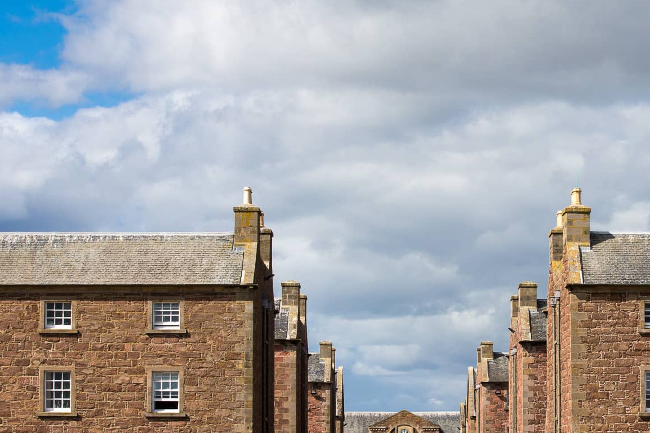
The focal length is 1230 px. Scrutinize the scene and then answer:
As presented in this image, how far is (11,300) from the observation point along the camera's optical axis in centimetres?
4419

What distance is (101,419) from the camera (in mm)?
43353

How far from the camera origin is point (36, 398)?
43688mm

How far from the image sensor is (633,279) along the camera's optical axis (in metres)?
42.6

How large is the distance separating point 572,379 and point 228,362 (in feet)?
39.3

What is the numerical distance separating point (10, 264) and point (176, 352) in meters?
6.97

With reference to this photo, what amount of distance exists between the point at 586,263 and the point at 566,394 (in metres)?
4.78

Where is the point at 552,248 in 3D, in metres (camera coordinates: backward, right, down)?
(-46.60, 8.71, 1.23)

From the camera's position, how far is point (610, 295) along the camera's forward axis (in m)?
42.5

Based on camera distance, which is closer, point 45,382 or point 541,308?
point 45,382

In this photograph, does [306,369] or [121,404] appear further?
[306,369]

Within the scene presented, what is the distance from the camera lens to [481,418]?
73.3 m

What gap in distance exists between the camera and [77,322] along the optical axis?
4385 centimetres

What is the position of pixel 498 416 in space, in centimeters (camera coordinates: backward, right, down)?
(-7175, 1022, 1179)

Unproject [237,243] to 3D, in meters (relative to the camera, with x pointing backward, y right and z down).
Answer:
(-44.73, -3.15, 0.98)

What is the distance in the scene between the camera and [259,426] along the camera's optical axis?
4548cm

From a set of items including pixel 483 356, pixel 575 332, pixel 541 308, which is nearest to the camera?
pixel 575 332

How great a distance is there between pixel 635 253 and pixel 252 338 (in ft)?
46.1

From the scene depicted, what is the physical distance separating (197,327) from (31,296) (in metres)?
6.01

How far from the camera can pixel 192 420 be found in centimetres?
4311

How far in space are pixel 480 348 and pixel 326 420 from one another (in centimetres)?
1214

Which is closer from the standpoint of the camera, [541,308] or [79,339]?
[79,339]

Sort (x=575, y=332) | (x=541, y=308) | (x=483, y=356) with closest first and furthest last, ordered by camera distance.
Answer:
1. (x=575, y=332)
2. (x=541, y=308)
3. (x=483, y=356)
